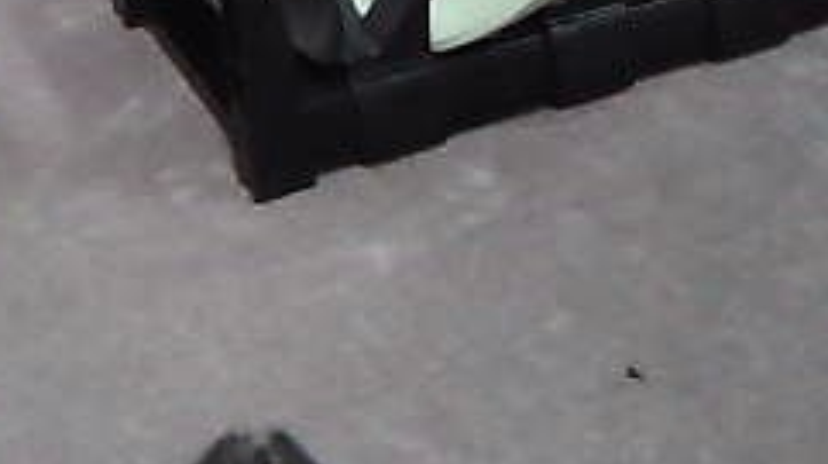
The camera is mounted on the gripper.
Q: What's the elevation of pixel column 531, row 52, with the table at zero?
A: Its height is 0.015 m.
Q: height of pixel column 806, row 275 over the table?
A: Its height is 0.000 m.
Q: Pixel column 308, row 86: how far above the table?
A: Its height is 0.018 m.
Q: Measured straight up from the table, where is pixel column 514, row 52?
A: It's 0.017 m up.
